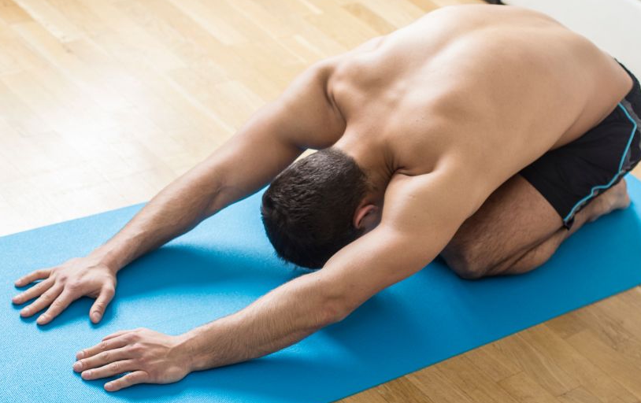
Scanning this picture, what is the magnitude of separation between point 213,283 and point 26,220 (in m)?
0.47

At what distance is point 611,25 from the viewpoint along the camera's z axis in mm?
3298

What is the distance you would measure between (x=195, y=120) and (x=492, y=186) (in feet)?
3.20

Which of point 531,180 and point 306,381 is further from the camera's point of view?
point 531,180

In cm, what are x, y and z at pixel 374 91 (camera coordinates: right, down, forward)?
(12, -24, 223)

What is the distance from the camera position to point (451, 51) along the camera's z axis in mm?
2227

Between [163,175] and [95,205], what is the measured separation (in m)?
0.21

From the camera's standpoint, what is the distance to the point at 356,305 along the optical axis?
2018mm

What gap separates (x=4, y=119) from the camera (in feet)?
8.67

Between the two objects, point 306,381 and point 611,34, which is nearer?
point 306,381

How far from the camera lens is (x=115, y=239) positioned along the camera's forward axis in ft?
7.24

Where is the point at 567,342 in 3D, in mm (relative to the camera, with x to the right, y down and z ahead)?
(559, 320, 2321)

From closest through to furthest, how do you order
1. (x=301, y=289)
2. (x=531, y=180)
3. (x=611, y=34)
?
(x=301, y=289)
(x=531, y=180)
(x=611, y=34)

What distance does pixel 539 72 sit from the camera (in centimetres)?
224

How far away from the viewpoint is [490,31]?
89.6 inches

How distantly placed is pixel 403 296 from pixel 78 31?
1.39 metres

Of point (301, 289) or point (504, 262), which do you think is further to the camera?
point (504, 262)

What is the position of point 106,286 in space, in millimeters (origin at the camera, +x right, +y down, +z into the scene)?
(-444, 176, 2108)

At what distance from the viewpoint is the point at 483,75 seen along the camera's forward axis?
2.17m

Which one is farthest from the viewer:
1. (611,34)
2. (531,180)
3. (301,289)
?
(611,34)

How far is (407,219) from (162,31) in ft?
4.79

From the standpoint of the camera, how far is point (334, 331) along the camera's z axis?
221 centimetres

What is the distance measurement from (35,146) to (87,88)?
33 centimetres
